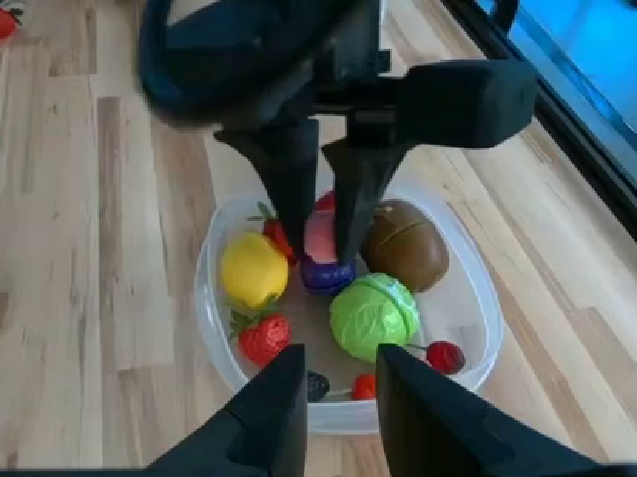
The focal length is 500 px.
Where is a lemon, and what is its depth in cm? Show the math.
Pixel: (252, 261)
Endpoints: (227, 245), (279, 297)
Size in pixels = √((279 − 227)² + (297 − 245)²) = 74 px
Real size ≈ 4.5 cm
Distance from the camera = focal length × real size ÷ size in pixels = 500 × 4.5 ÷ 74 = 30.4 cm
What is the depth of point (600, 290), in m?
0.368
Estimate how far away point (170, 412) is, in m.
0.289
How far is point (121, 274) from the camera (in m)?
0.343
